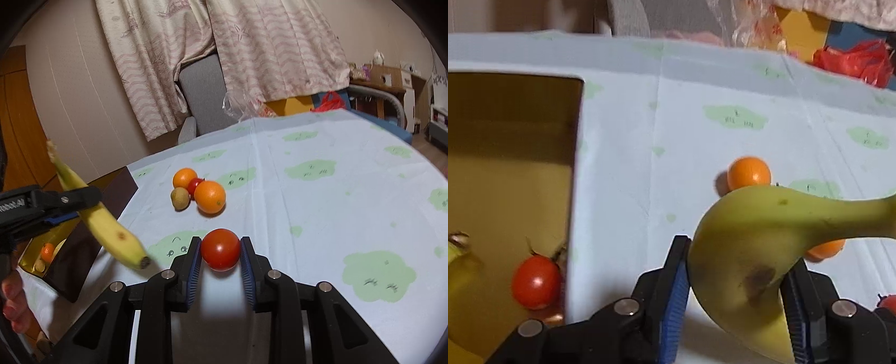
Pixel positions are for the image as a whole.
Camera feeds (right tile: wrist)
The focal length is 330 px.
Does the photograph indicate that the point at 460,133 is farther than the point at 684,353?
Yes

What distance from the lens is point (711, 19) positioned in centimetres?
68.5

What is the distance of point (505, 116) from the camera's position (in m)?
0.269

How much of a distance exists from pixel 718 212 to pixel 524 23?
1292mm

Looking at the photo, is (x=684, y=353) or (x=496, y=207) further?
(x=496, y=207)

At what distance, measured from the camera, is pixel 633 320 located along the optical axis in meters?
0.076

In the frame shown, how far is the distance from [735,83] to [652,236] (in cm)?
24.4

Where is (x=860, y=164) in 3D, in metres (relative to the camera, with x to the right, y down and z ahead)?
(0.210, -0.017, 0.321)

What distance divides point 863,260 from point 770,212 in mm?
205

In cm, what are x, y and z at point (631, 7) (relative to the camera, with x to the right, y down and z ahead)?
(-8.8, -32.2, 54.8)

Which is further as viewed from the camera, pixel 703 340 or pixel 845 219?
pixel 703 340

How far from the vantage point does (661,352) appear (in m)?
0.070

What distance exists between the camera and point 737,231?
0.090 m

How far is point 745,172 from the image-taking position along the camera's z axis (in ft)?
0.798

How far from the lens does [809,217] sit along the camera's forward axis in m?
0.079

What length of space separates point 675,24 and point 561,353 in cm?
98.3

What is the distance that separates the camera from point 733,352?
0.570ft
